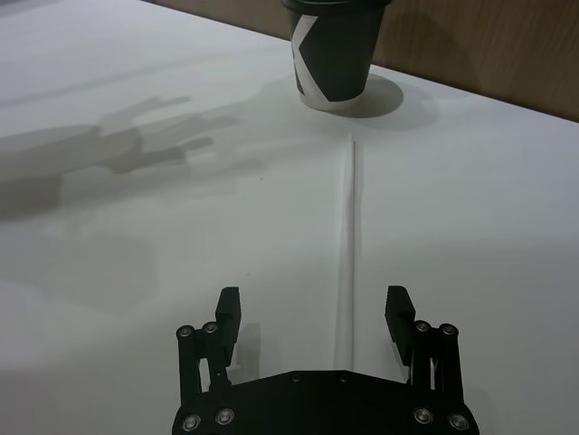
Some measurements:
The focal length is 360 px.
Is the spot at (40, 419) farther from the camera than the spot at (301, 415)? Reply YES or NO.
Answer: YES
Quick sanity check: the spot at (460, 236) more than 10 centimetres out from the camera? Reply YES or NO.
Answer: YES
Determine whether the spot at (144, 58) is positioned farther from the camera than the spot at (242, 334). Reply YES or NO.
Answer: YES
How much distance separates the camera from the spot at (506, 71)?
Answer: about 33.1 centimetres
